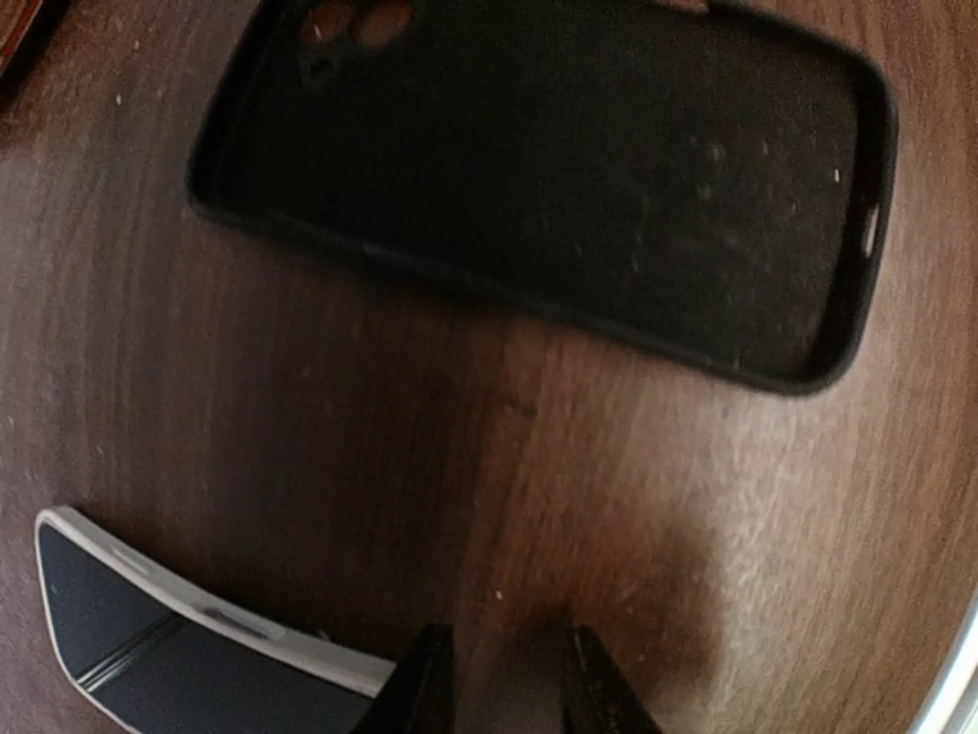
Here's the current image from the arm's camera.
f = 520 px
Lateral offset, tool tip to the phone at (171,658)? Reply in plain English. Measured left/right from the fingertips, the phone at (171,658) sits 3.7 inches to the left.
